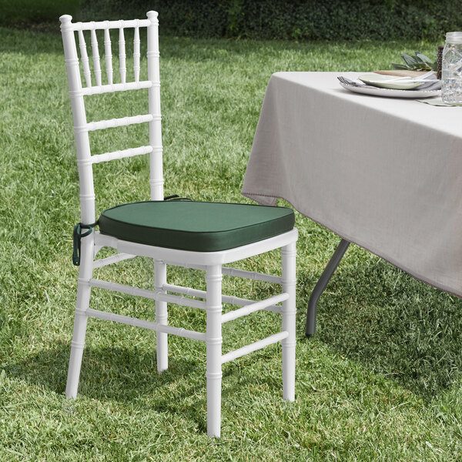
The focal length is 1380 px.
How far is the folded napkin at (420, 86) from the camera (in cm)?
418.2
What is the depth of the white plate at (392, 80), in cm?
413.9
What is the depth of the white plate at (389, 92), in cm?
402.0
